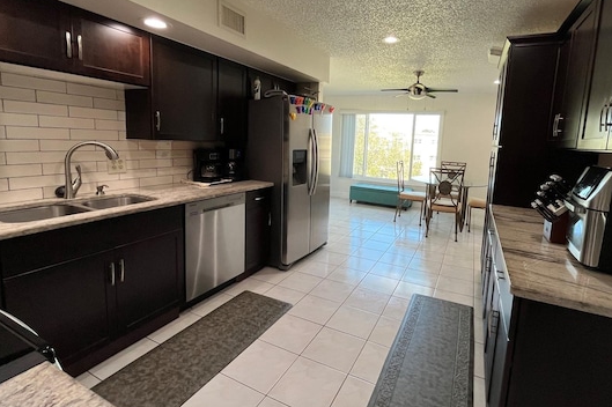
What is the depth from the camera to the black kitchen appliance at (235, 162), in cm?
316.6
